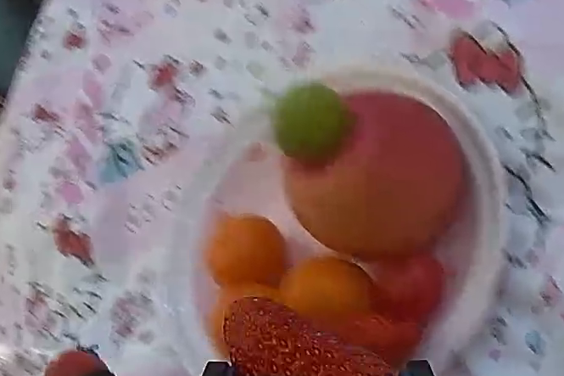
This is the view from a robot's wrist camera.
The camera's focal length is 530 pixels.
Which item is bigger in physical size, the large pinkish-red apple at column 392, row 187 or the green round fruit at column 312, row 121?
The large pinkish-red apple.
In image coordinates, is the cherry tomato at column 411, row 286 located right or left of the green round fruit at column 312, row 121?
Right.
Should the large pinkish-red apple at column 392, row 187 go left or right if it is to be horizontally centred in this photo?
Left.
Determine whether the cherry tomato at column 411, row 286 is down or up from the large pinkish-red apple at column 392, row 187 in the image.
Down.
